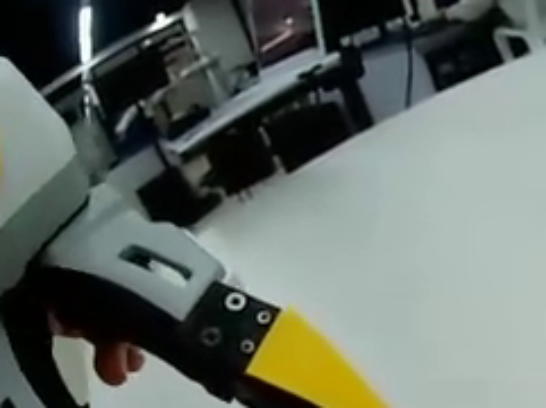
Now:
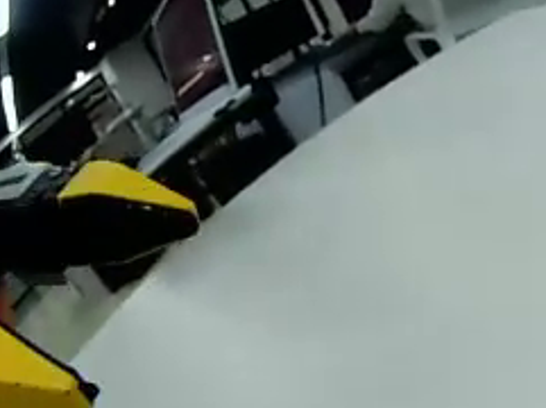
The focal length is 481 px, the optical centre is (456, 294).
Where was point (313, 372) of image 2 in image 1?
[368, 362]
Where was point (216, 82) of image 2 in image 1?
[303, 45]
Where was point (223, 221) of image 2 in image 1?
[292, 188]
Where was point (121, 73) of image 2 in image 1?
[202, 22]
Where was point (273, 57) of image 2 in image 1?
[358, 29]
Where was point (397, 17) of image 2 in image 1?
[489, 9]
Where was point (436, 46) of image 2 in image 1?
[524, 46]
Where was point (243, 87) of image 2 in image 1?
[331, 53]
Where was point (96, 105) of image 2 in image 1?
[173, 49]
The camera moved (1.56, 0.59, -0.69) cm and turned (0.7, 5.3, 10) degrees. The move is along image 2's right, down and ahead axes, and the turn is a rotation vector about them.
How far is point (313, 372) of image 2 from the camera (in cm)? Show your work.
Match in image 1: (368, 362)
Lens distortion: too large to triangulate
Estimated depth ≈ 24.7 cm
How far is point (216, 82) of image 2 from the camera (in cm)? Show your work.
Match in image 1: (303, 45)
Lens distortion: too large to triangulate
Estimated depth ≈ 61.1 cm
